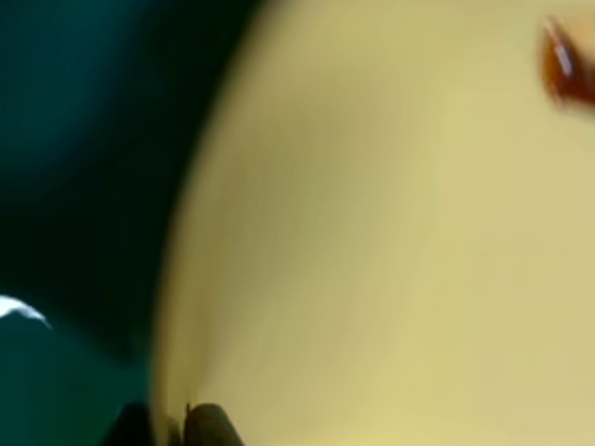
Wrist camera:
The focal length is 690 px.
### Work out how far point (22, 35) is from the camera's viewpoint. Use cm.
7.5 cm

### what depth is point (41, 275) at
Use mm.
93 mm

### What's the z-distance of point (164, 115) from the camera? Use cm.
8.7 cm

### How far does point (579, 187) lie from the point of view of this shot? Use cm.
10.8 cm

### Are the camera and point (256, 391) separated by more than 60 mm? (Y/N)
Y

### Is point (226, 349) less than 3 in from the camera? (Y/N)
N

